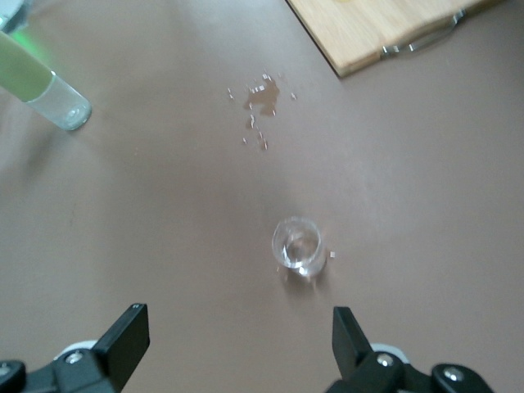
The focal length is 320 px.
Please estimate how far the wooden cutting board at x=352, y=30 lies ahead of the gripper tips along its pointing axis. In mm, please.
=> I'd say 315 millimetres.
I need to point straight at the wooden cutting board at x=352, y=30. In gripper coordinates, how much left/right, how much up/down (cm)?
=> Go 13.9 centimetres to the right and 26.3 centimetres up.
